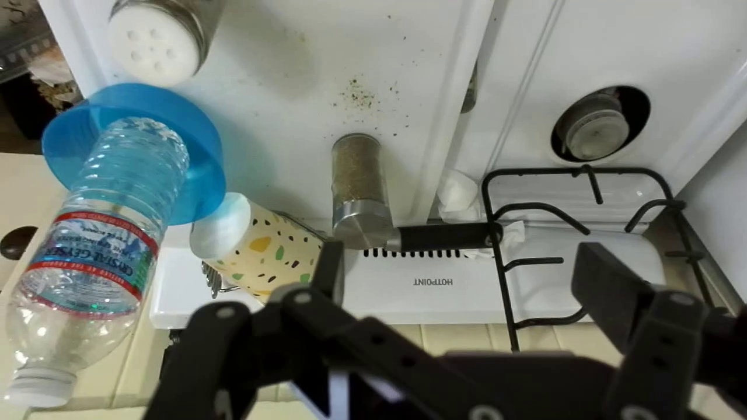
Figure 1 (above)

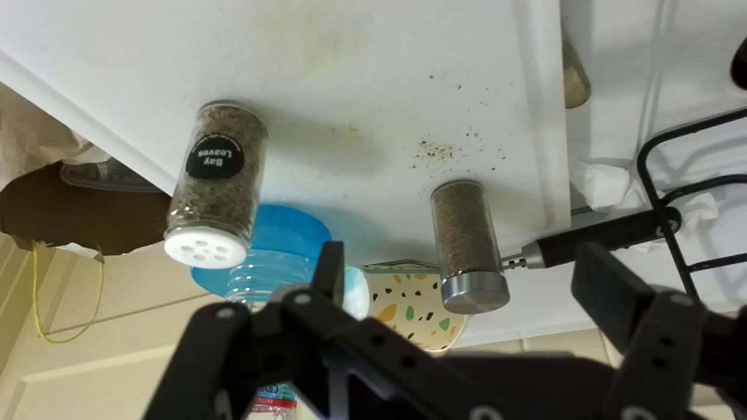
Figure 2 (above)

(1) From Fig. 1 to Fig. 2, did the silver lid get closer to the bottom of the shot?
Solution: yes
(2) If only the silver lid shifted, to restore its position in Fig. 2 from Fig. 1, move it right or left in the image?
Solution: right
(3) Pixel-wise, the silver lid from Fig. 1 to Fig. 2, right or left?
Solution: right
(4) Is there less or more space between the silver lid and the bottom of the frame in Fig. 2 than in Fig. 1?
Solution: less
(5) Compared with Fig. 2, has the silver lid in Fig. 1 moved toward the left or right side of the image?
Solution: left
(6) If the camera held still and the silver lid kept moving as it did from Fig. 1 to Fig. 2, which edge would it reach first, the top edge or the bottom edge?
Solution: the bottom edge
